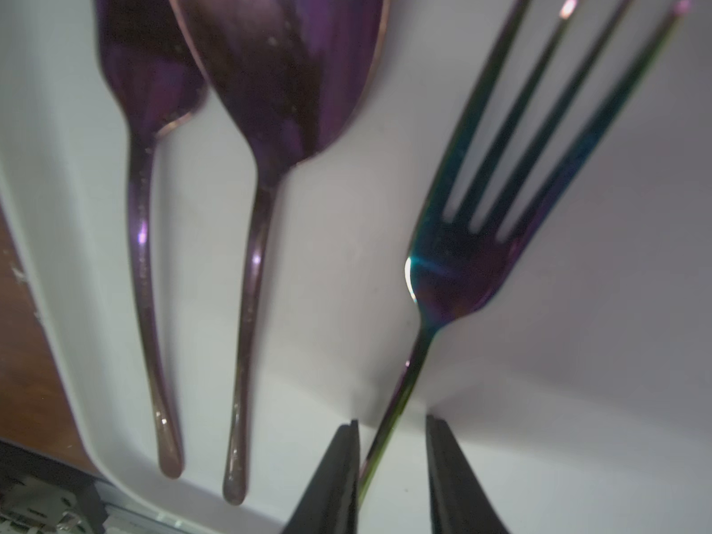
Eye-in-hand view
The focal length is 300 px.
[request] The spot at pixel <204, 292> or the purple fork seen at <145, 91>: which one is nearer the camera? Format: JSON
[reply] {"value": "purple fork seen at <145, 91>"}
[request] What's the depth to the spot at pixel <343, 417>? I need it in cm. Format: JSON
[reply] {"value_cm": 10.4}
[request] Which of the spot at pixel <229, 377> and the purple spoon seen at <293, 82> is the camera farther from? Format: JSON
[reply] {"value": "spot at pixel <229, 377>"}
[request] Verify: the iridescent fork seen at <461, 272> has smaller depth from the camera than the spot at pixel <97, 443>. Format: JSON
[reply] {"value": true}
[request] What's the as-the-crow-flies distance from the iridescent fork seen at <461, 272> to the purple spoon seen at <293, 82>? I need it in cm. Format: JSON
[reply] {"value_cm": 5.0}
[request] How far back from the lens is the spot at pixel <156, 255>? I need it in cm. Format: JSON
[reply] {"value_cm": 9.3}
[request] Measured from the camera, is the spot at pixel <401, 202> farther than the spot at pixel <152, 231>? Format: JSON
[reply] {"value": false}
